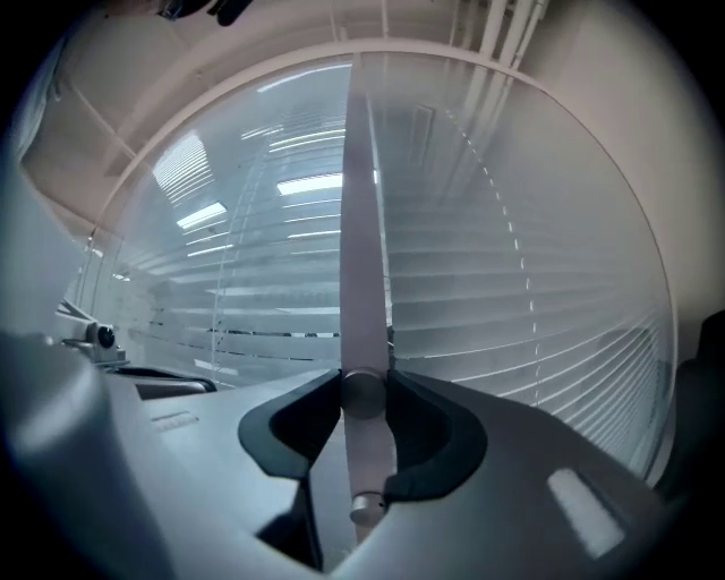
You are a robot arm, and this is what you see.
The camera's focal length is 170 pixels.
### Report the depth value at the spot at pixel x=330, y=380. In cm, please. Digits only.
8.8

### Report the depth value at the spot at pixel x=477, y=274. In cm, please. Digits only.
15.2

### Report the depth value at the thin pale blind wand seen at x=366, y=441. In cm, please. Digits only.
9.4

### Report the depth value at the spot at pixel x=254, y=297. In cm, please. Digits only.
17.0

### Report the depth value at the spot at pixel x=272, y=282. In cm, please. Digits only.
17.2

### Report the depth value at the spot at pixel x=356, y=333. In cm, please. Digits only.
11.1

